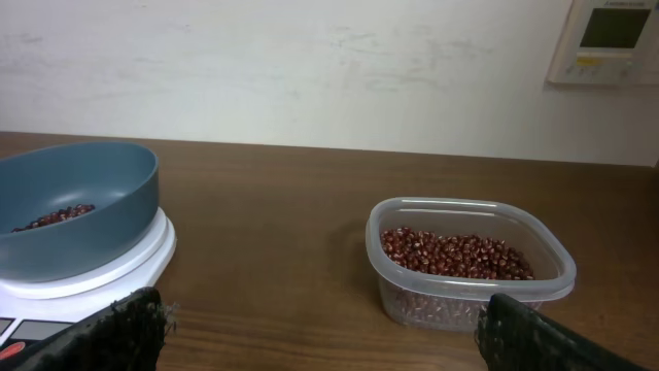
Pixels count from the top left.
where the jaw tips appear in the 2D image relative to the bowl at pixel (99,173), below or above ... Below.
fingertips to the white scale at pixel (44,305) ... 0.296m.
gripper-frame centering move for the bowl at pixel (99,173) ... 0.254m to the left and 0.070m down.
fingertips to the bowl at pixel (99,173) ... 0.375m.
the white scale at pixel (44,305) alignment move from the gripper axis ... 0.231m to the left and 0.130m down.
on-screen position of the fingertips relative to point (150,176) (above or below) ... Below.
